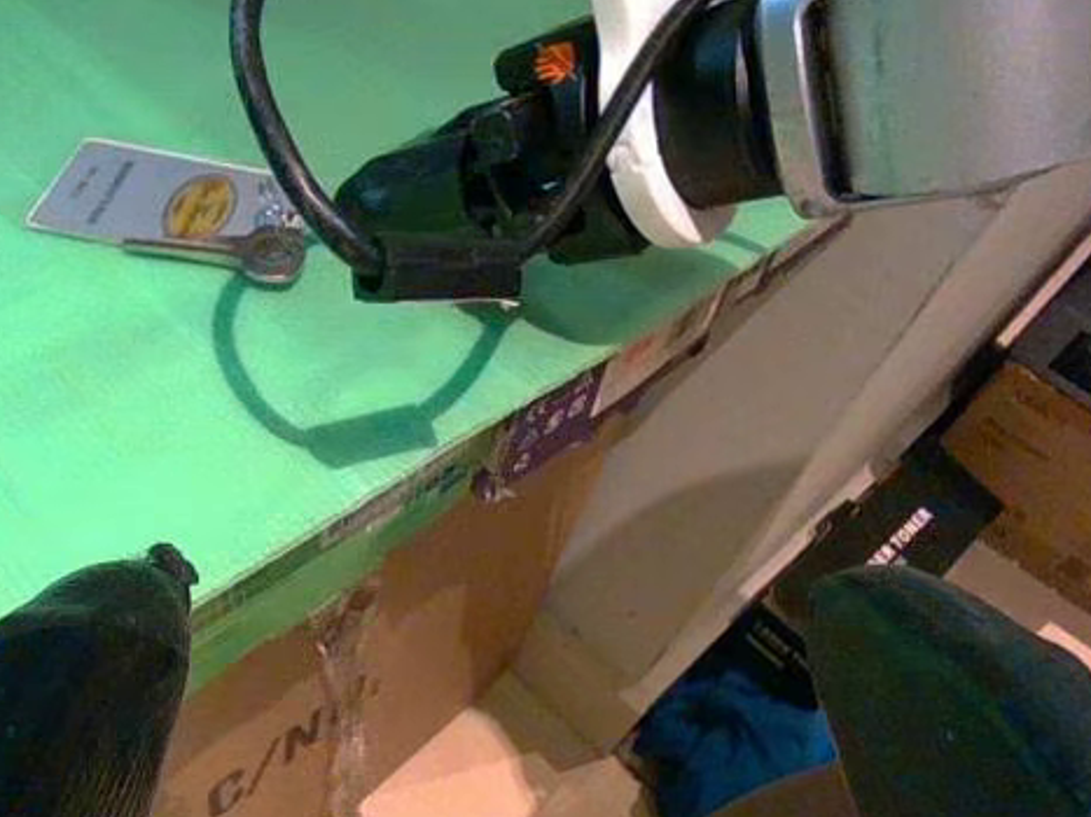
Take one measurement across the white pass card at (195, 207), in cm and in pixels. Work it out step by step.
Real size ≈ 7.9 cm
Opposite edges: (54, 181), (286, 225)
Size in the image = √((286 − 54)² + (225 − 181)²) = 236 px
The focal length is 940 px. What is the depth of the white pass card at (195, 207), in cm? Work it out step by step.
Depth = focal length × real size ÷ size in the image = 940 × 7.9 ÷ 236 = 31.5 cm
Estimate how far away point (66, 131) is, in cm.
32.9
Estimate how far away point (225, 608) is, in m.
0.235
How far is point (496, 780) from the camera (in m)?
0.859
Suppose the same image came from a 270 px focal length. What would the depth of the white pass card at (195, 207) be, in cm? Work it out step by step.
Depth = focal length × real size ÷ size in the image = 270 × 7.9 ÷ 236 = 9.0 cm
